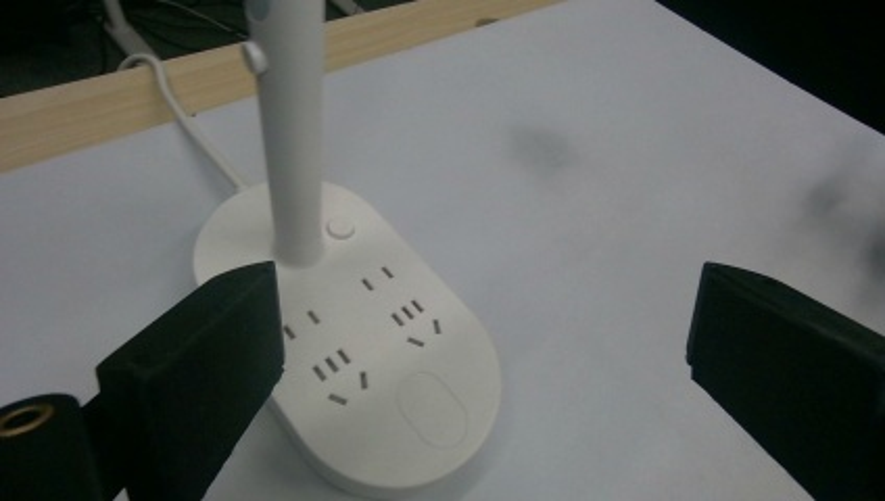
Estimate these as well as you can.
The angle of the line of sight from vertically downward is 37 deg.
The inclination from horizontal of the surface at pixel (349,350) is 1 deg.
